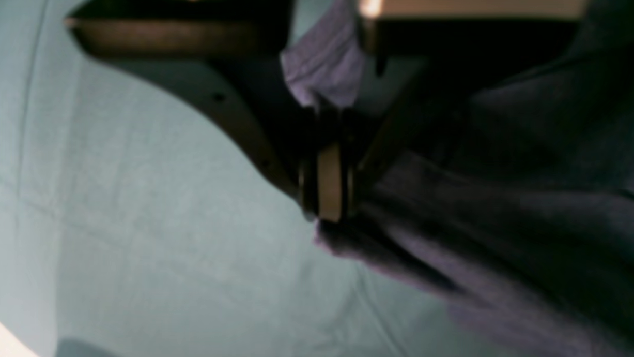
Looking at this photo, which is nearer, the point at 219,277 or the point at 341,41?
the point at 341,41

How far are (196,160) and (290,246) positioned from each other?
11.6cm

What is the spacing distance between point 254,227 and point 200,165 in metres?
0.075

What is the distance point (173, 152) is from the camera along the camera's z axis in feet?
0.843

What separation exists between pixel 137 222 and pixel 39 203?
119mm

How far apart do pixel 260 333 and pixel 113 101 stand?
26.1 cm

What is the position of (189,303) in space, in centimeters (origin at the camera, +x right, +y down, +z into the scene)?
(-13.1, 12.9, 29.1)

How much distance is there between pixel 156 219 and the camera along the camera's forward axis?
0.276 meters

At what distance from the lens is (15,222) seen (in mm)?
312

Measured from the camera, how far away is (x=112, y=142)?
0.871ft

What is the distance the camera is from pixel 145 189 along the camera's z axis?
0.887 feet

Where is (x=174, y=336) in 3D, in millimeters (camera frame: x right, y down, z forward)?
(-152, 169, 304)

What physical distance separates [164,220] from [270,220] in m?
0.108

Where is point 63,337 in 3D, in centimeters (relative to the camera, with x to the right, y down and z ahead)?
(-30.7, 19.3, 33.7)

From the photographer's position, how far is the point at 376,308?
10.08 inches

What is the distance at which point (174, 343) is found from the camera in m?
0.306

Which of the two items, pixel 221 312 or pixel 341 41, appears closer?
pixel 341 41

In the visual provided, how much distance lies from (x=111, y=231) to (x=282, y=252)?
0.589ft

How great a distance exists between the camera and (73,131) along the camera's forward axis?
10.63 inches

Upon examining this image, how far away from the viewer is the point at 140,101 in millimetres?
251
